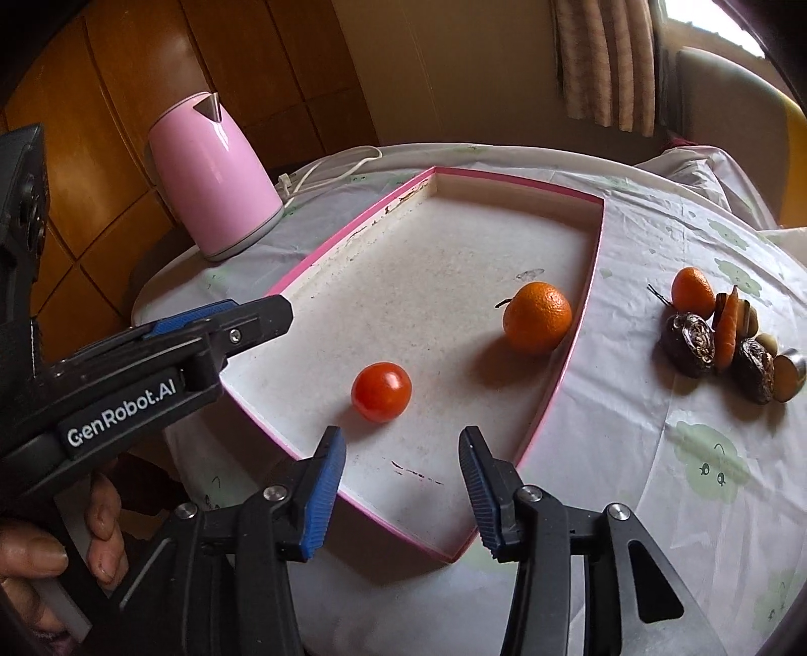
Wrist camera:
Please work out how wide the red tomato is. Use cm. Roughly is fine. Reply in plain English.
Maybe 3 cm.
